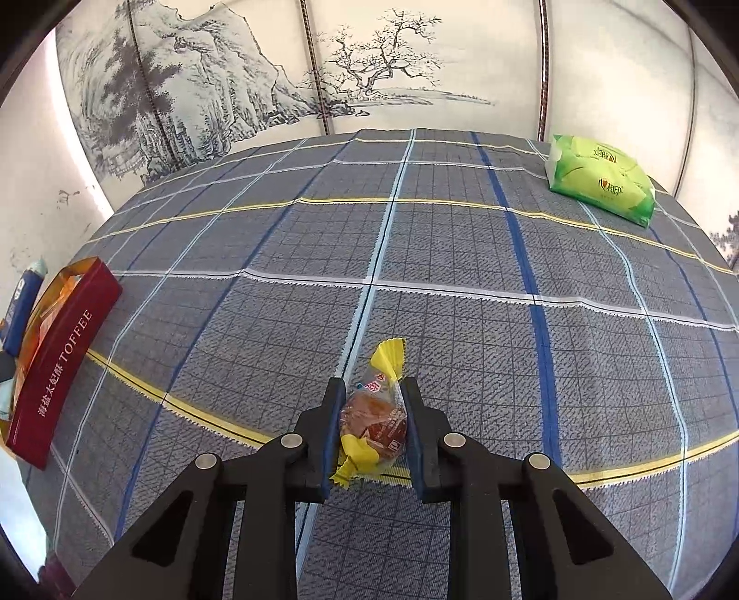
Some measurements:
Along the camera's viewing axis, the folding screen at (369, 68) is 44 cm out.
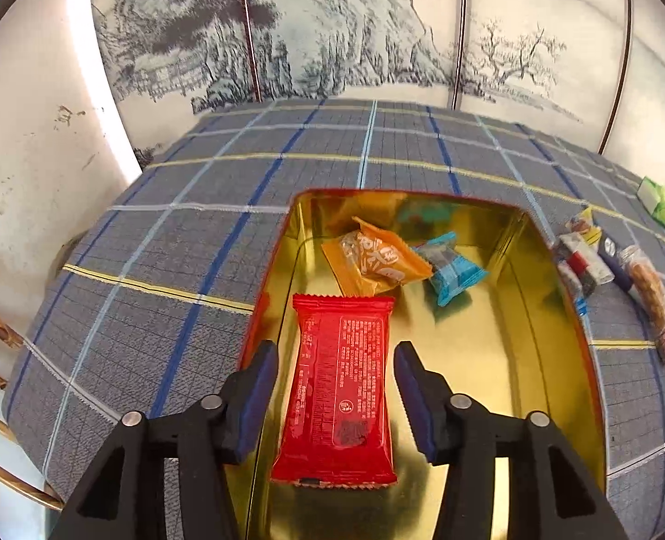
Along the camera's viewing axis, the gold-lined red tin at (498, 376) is 15 cm out.
